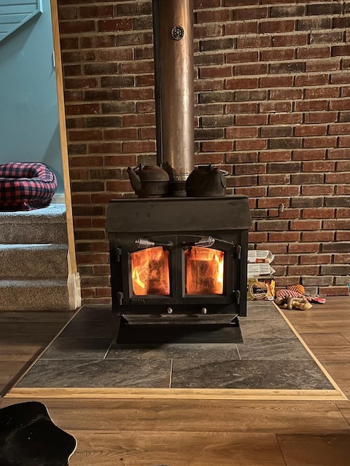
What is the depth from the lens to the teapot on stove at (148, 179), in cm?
235.4
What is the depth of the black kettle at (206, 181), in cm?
228.3
